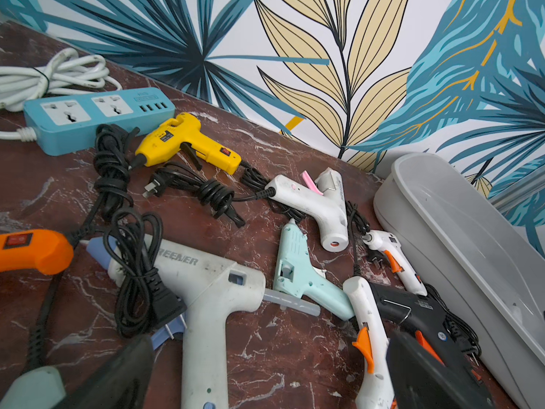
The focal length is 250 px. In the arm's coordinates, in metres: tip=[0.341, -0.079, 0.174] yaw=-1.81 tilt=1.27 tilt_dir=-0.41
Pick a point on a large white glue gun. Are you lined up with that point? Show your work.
Large white glue gun: pixel (207, 290)
Where the gripper would land, going straight down: (177, 399)
Offset right in the picture ≈ 0.002 m
Offset up in the picture ≈ 0.073 m
Picture right, in the arm's axes = (cos(yaw), sin(yaw)) = (cos(-1.81), sin(-1.81)) = (-0.237, -0.972)
Picture up, in the arm's axes = (-sin(yaw), cos(yaw)) = (0.972, -0.237)
Move = offset right × picture right + offset up × picture up = 0.002 × (-0.237, -0.972) + 0.073 × (0.972, -0.237) = (0.070, -0.019) m
Target = tip + move = (0.341, -0.079) + (0.070, -0.019) = (0.411, -0.098) m
Length of the move = √(0.070² + (-0.019)²) = 0.073 m
Lined up (within 0.02 m)? 0.073 ≥ 0.02, so no
